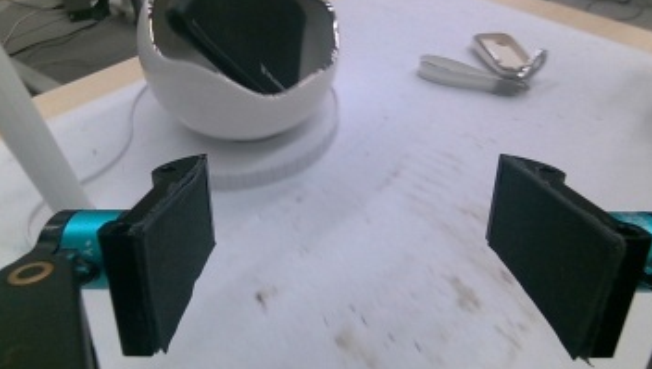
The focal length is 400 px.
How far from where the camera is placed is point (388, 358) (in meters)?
0.208

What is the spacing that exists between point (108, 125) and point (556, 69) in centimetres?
42.9

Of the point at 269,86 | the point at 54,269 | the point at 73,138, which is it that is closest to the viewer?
the point at 54,269

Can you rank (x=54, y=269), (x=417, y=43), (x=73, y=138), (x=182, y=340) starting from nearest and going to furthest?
(x=54, y=269), (x=182, y=340), (x=73, y=138), (x=417, y=43)

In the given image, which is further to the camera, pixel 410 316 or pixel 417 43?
pixel 417 43

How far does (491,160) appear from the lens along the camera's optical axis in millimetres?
315

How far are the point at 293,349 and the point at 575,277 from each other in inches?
6.31

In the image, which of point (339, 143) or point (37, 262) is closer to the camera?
point (37, 262)

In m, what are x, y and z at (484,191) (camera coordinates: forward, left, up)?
(0.291, -0.113, -0.005)

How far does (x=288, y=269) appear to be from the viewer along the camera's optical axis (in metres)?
0.240

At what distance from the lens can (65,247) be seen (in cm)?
7.7

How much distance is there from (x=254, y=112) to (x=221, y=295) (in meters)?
0.111

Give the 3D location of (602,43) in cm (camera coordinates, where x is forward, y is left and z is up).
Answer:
(45.6, -31.2, 15.9)

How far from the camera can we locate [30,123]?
0.626ft

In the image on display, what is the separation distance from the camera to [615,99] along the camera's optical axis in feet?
1.253

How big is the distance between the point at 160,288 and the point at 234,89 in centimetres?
17.5

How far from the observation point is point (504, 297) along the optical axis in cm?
23.5

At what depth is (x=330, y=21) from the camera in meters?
0.283

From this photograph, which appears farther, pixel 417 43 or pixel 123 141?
pixel 417 43

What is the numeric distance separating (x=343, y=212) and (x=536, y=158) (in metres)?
0.164

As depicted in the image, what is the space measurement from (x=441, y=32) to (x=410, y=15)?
5.1cm

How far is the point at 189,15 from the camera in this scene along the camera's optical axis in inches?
7.87

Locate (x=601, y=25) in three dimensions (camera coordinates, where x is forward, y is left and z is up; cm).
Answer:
(52.3, -35.6, 20.7)
